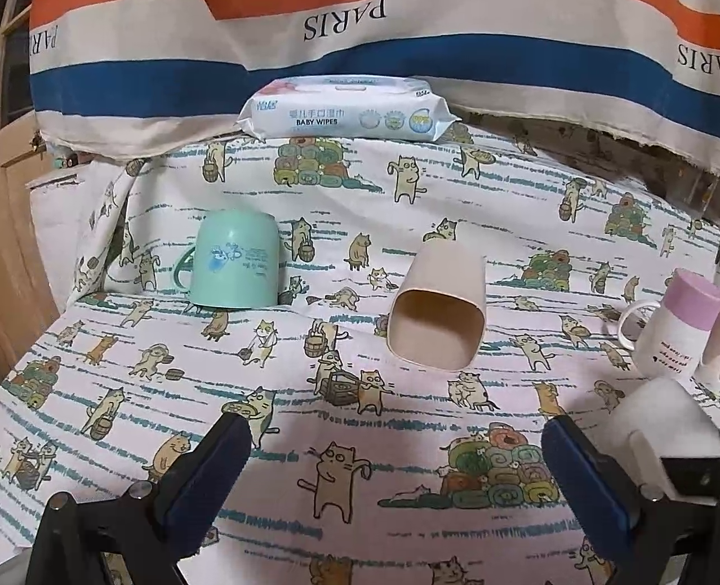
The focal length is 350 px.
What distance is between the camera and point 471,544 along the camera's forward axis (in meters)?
0.138

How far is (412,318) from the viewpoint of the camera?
290 mm

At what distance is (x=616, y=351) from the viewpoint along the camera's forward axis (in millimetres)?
285

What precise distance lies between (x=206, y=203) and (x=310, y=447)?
0.279 m

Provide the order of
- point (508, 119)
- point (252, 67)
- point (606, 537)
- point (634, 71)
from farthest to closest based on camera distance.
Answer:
point (508, 119), point (252, 67), point (634, 71), point (606, 537)

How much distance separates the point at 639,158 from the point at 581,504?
2.155ft

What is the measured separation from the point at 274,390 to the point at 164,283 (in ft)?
0.782

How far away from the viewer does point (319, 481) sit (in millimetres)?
173

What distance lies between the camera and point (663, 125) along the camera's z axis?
293 millimetres

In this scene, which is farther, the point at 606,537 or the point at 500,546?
the point at 500,546

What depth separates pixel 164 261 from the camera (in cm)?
37.0

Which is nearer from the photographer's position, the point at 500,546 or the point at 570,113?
the point at 500,546

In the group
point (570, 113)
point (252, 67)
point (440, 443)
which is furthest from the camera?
point (252, 67)

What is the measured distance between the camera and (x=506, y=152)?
366 millimetres

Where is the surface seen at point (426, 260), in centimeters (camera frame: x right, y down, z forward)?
(5.3, -2.6, 27.3)

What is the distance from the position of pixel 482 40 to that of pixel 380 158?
196 millimetres

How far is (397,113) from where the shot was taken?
11.96 inches

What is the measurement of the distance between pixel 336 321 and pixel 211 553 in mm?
215

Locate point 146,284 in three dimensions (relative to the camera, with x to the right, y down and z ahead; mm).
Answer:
(-266, -14, 373)

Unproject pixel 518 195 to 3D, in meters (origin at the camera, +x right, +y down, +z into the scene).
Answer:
(0.170, -0.109, 0.339)

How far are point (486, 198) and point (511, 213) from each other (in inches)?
1.45

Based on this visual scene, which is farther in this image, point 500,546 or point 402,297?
point 402,297

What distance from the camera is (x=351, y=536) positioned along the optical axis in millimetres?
144
